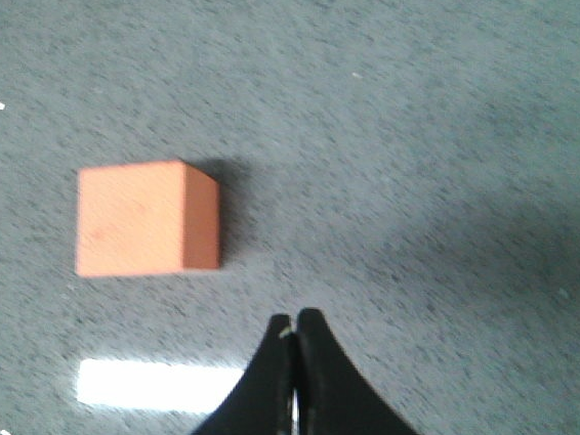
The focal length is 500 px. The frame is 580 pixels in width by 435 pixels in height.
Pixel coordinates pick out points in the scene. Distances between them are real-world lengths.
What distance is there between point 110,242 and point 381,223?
158mm

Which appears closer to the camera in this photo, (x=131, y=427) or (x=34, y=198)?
(x=131, y=427)

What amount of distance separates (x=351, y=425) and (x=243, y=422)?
0.050ft

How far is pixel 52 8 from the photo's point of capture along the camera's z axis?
369mm

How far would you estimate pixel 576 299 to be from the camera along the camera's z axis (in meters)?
0.288

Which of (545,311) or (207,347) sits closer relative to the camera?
(545,311)

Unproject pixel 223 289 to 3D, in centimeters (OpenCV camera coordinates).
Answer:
(-4.2, 4.6, 32.1)

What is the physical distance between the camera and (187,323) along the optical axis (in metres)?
0.322

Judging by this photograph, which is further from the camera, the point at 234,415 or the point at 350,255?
the point at 350,255

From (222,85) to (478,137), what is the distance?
168 millimetres

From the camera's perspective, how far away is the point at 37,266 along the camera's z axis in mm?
344

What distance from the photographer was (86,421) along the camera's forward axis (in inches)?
12.76

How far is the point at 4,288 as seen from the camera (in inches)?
13.59

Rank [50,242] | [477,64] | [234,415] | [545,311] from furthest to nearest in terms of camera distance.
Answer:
1. [50,242]
2. [477,64]
3. [545,311]
4. [234,415]

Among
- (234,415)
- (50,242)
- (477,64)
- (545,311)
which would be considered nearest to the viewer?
(234,415)

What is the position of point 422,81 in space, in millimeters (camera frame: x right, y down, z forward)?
(84, -86, 318)

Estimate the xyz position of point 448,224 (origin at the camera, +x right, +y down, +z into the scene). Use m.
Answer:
(0.095, 0.004, 0.304)

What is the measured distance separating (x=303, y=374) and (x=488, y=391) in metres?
0.238

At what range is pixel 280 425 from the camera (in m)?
0.071

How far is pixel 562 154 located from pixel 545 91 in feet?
0.130

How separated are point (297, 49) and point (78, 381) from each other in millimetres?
258

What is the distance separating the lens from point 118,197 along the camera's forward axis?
27.4cm

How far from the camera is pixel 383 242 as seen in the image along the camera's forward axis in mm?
309
